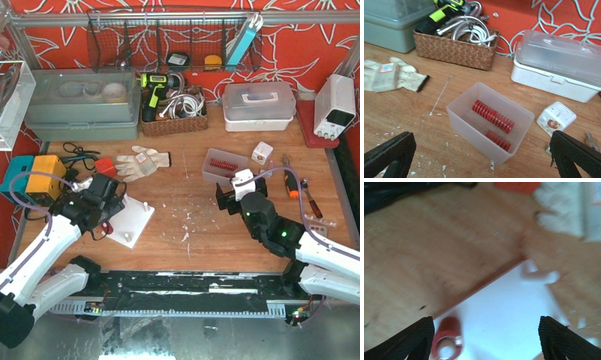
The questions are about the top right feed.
Width-wise, the longer red spring seen at [492, 116] comes in at 0.03 m.
The depth of the small white cube seen at [557, 118] is 0.31 m.
The physical length of the longer red spring seen at [492, 116] comes to roughly 0.10 m.
Edge to edge, the small white cube seen at [557, 118] spans 0.08 m.
